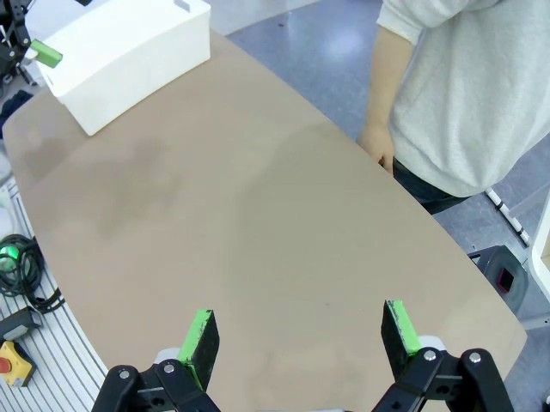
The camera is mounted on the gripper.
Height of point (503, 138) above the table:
0.168 metres.
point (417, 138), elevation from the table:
0.036 metres.
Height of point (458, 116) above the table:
0.139 metres.
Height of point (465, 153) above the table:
0.080 metres.
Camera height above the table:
0.479 metres.
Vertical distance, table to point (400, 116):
0.039 metres.
